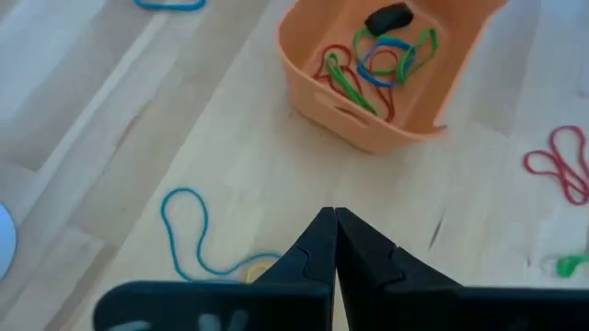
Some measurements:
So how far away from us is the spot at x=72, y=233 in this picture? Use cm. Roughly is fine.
Around 23cm.
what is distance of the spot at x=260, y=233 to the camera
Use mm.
Maybe 248mm.
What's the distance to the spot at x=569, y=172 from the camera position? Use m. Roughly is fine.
Approximately 0.29m.
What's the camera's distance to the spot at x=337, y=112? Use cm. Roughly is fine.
Estimated at 23cm.
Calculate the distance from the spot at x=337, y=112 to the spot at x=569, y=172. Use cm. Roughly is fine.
Looks like 25cm.
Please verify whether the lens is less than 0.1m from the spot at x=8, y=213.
No.
